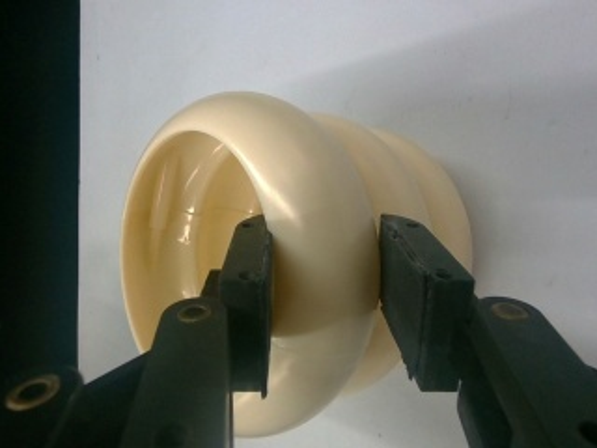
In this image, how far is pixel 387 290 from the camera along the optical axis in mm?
94

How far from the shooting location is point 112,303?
0.425m

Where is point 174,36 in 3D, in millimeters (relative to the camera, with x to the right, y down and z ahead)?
(-102, -154, 328)

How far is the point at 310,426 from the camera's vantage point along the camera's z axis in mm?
231

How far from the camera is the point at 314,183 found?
87 millimetres

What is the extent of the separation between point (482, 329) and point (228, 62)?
10.27 inches

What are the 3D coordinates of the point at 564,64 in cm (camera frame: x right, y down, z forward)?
(9.3, -5.6, 14.3)

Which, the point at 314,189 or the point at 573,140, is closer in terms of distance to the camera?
the point at 314,189

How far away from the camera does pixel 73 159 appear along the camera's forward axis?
0.512 m

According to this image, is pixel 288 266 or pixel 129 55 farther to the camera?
pixel 129 55

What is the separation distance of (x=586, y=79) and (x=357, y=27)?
107mm

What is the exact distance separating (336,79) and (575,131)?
0.114m

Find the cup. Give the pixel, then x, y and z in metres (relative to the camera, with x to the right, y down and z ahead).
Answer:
[306,196], at (0.002, -0.006, 0.086)

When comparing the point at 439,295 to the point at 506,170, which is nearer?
the point at 439,295

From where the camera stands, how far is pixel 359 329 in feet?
0.307

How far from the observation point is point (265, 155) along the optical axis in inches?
3.34

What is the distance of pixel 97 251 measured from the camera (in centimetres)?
45.0
